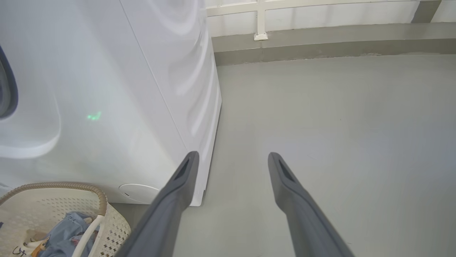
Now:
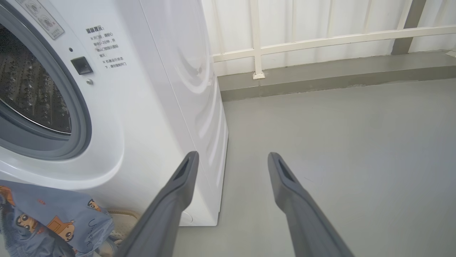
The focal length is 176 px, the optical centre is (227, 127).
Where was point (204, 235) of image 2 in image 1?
[186, 216]
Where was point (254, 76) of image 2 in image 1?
[255, 37]
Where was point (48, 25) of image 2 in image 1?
out of view
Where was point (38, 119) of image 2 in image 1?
out of view
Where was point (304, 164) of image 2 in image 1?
[307, 139]
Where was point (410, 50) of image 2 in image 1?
[433, 20]
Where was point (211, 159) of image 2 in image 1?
[195, 127]
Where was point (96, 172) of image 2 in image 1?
[39, 138]
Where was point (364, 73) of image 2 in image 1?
[382, 40]
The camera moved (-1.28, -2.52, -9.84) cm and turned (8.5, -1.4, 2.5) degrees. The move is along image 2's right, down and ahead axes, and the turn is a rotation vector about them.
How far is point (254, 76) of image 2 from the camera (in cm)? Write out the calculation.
Match in image 1: (255, 37)
Lens distortion: small
Without the rotation = (255, 37) rotated by (-8.5, 1.4, -2.5) degrees = (254, 66)
Parallax in y = 66 - 76 = -10 px
Pixels from centre = 66 - 127 = -61 px
Depth = (focal length * move down - pixels from centre * move ahead) / parallax = (176 * (-2.52) - (-61) * (-9.84)) / (-10) = (-443.52 - 600.24) / (-10) = -1043.76 / (-10) = 104.4 cm
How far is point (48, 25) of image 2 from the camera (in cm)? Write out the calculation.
Match in image 1: out of view, so can't triangulate
Depth by eye ~ 19.6 cm
